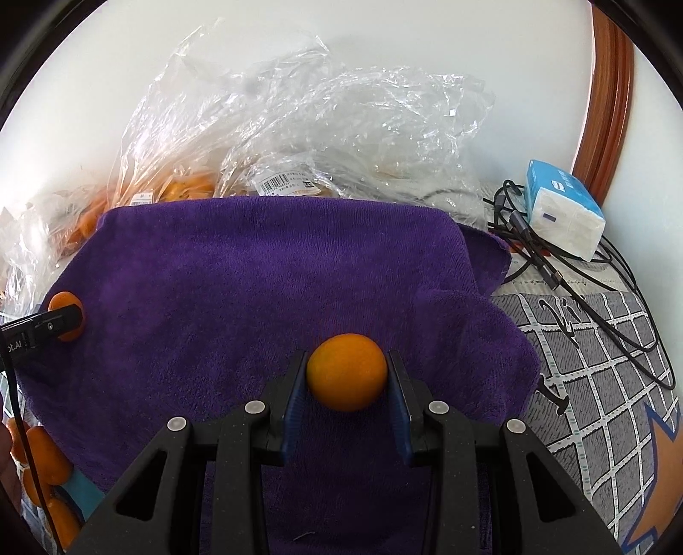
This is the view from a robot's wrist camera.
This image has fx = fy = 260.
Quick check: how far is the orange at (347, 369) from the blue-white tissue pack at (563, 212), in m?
0.260 metres
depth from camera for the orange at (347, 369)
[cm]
9.9 centimetres
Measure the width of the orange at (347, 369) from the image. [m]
0.033 metres
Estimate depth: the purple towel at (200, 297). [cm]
15.9 centimetres
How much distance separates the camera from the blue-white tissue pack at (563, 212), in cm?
18.9 centimetres
